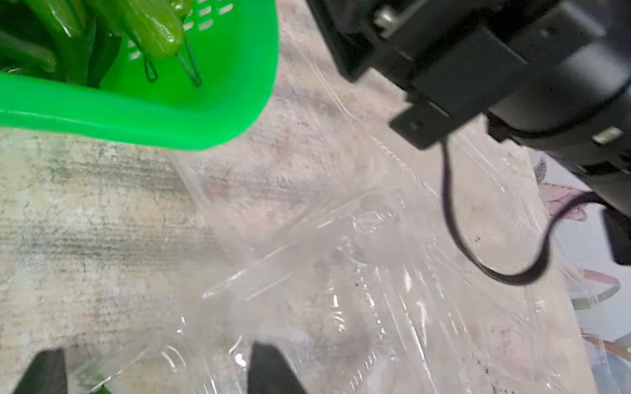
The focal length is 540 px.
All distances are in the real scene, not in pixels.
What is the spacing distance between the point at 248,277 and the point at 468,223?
13.32 inches

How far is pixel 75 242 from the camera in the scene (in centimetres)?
25.1

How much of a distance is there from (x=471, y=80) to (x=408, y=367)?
0.345 metres

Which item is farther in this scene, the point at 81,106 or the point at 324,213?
the point at 324,213

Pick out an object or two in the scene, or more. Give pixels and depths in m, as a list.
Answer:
- containers [357,291]: 0.439 m

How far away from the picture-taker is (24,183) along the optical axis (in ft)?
0.760

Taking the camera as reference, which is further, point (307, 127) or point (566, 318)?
point (566, 318)

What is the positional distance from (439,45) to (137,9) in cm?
10.9

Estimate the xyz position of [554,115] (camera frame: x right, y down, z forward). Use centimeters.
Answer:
(6.8, -2.5, 18.5)

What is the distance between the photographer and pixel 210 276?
0.322 m

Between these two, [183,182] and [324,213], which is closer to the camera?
[183,182]

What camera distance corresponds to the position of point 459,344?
21.66 inches

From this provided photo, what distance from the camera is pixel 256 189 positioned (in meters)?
0.368

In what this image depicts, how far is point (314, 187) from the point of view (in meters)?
0.422

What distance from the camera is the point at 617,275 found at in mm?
861

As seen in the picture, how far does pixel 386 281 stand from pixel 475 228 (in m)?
0.196

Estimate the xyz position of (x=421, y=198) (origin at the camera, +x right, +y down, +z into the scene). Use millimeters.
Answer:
(91, -4, 555)

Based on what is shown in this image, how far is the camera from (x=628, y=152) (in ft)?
0.640
